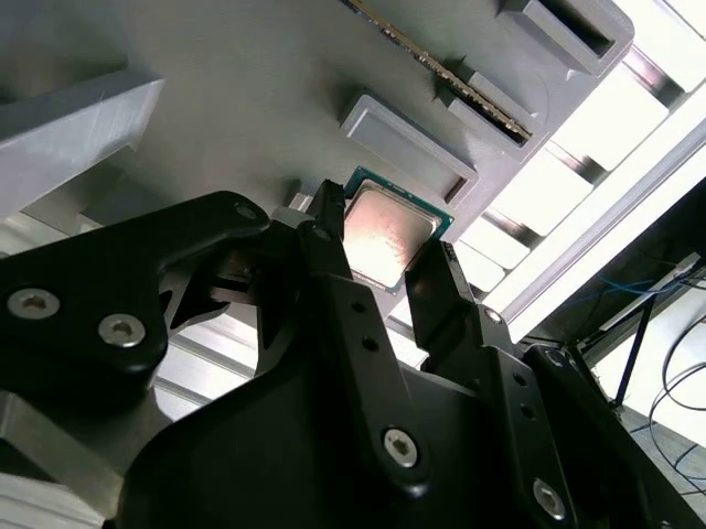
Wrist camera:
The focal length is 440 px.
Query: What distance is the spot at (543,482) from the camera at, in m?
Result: approximately 0.069 metres
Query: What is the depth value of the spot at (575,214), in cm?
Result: approximately 20.6 centimetres
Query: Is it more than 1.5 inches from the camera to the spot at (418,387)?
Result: yes
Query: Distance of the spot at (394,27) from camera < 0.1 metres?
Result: no
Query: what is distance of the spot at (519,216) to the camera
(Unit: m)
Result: approximately 0.207 metres
